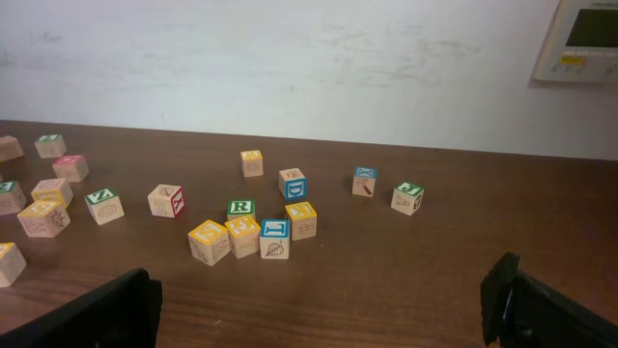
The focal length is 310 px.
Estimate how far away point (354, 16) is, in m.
0.527
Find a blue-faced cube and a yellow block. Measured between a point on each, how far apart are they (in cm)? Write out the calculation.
Blue-faced cube: pixel (275, 227), depth ≈ 34.0 cm
Yellow block: pixel (209, 231), depth ≈ 33.2 cm
Gap in the image plane ≈ 7.0 cm
Depth gap = 34.0 - 33.2 = 0.8 cm
Distance = √(gap in the image plane² + depth gap²) = √(7.0² + 0.8²) = 7.0 cm
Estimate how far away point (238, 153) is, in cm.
57.6
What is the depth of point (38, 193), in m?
0.390
